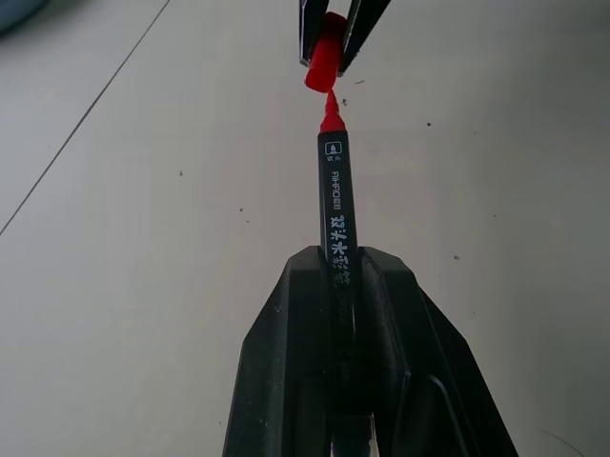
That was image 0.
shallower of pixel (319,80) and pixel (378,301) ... pixel (378,301)
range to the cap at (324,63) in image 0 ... 11.2 cm
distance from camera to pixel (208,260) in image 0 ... 15.2 cm
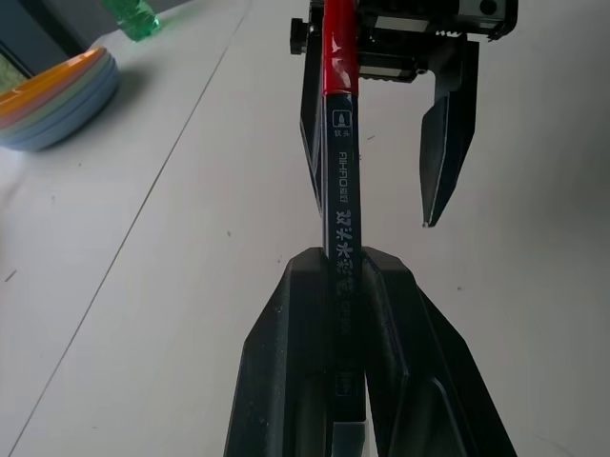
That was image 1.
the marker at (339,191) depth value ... 9.1 cm
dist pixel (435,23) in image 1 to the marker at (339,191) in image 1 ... 8.0 cm
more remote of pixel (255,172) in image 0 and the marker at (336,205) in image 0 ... pixel (255,172) in image 0
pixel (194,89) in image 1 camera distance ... 38.5 cm
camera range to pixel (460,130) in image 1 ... 13.9 cm
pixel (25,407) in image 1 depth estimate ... 20.8 cm
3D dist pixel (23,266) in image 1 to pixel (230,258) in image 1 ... 20.4 cm
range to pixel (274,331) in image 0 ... 6.6 cm
